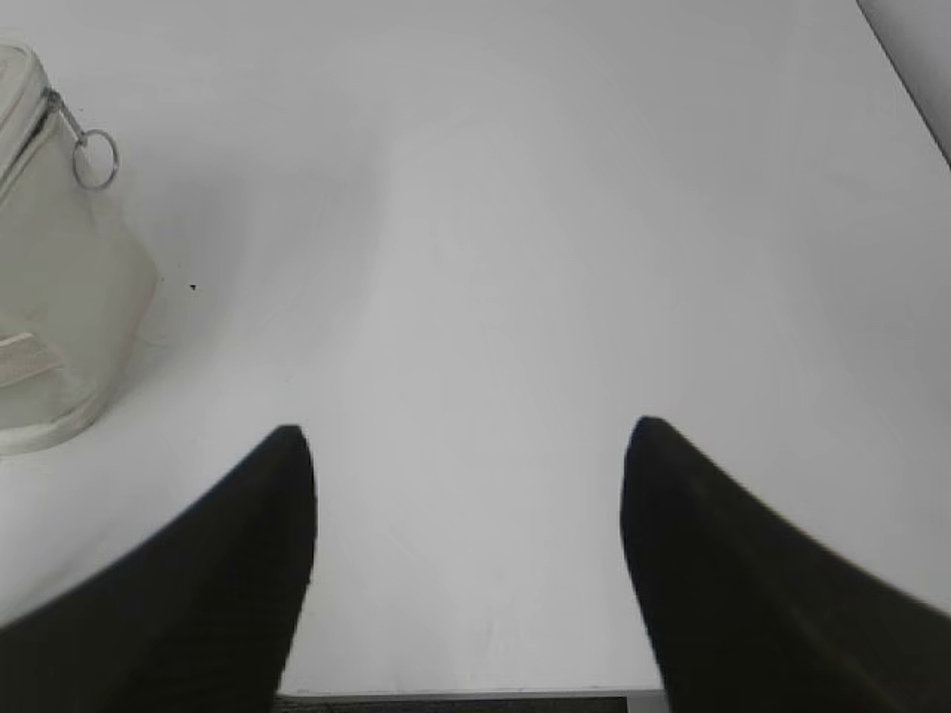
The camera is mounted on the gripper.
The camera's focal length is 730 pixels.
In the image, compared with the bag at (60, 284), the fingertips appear lower.
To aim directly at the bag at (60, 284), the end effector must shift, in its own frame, down.
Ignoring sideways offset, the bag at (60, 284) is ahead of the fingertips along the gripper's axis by 0.223 metres.
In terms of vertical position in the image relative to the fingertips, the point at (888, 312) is further up.
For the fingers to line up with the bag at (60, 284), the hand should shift 0.186 metres to the left.
